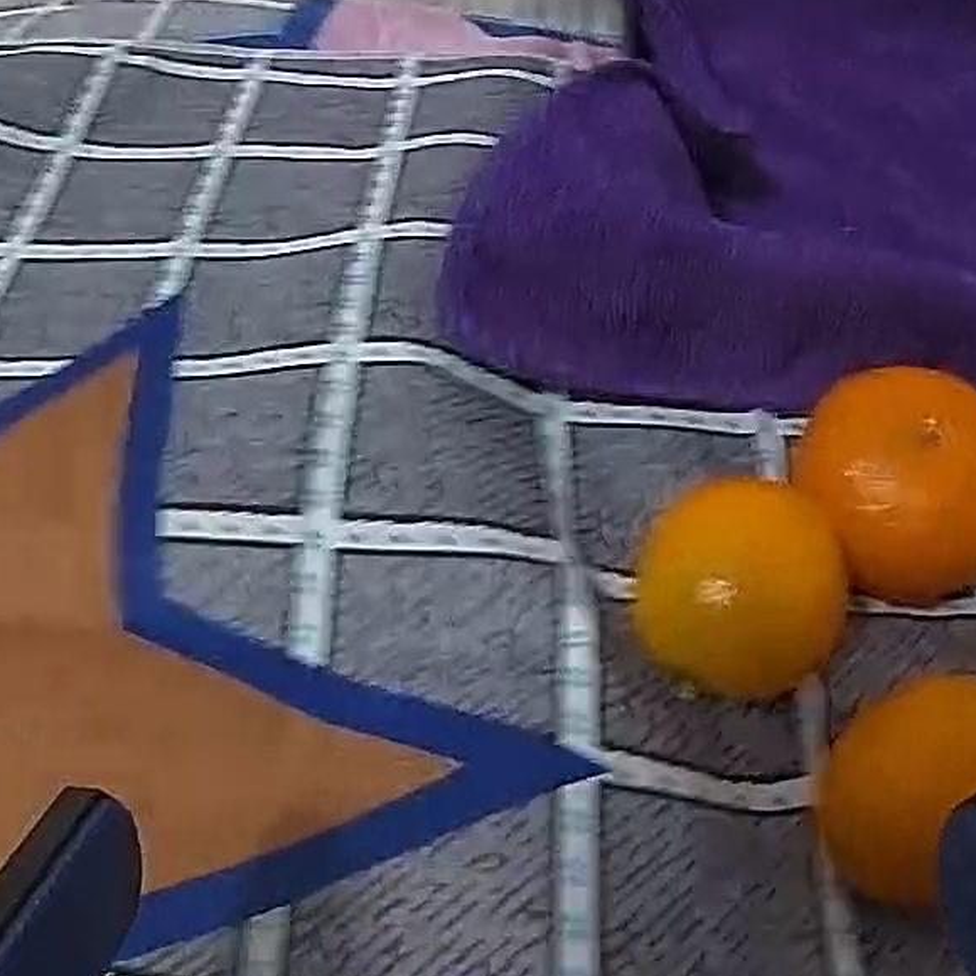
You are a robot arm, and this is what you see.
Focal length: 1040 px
Judging by the image, how wide do you think the small smooth oval orange fruit at (742, 594) is? [cm] Round it. Write numbers in words.
three centimetres
Roughly how far is the purple cloth at (863, 152) from the small smooth oval orange fruit at (742, 594) in the actual scene? [cm] Round it. Write numbers in words.
seventeen centimetres
Give me the depth of the purple cloth. [cm] Round it. Write numbers in words.
twenty-six centimetres
